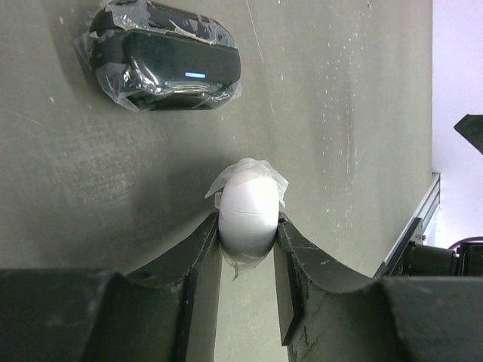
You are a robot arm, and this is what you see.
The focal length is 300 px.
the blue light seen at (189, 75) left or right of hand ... left
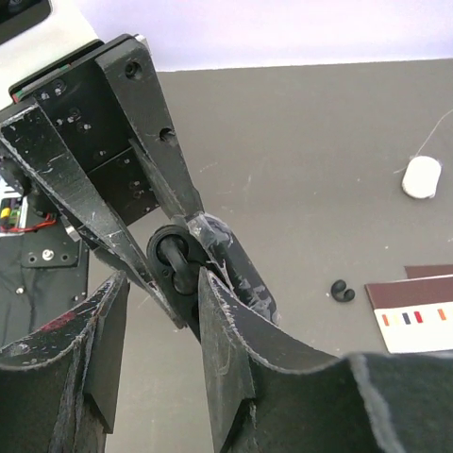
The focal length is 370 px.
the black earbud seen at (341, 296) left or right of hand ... right
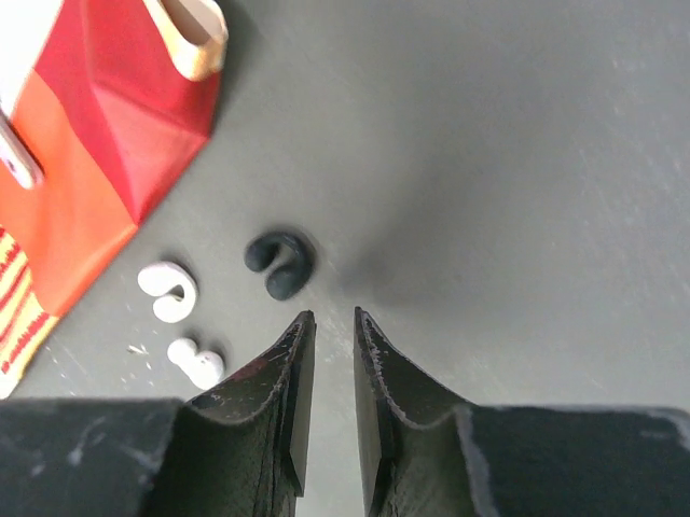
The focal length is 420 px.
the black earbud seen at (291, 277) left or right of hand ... left
